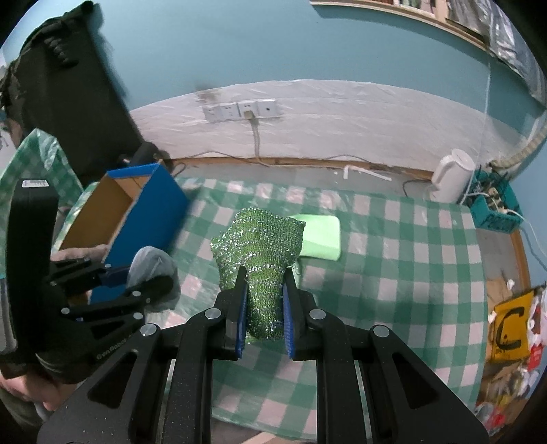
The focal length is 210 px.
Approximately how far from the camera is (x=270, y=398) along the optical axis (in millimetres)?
199

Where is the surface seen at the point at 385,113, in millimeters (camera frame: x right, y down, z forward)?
(460, -411, 630)

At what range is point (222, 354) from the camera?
0.064 m

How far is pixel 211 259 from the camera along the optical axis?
0.339 meters

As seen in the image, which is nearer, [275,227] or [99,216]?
[275,227]

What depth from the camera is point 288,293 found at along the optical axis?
93 mm

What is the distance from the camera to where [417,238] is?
0.961ft

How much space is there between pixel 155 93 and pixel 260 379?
112.1 centimetres

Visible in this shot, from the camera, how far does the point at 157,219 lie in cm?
33.1

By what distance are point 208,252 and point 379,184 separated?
31.34 inches

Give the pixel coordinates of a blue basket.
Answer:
[492, 204]

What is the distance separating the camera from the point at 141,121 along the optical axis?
37.08 inches

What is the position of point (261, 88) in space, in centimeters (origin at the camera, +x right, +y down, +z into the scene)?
(-1.3, -50.9, 69.9)

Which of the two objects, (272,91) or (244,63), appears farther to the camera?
(272,91)

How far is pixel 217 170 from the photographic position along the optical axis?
1064mm

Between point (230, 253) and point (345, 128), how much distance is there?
0.816 metres

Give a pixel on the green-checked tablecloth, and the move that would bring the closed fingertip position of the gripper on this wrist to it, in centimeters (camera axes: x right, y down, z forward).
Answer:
[393,273], offset (20.0, 4.5, 14.9)

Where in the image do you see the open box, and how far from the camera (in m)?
[112, 207], 0.430 m

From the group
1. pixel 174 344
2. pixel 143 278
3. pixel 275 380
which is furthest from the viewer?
pixel 275 380

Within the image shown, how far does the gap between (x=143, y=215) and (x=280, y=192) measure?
0.792 feet

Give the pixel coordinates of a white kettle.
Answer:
(451, 175)
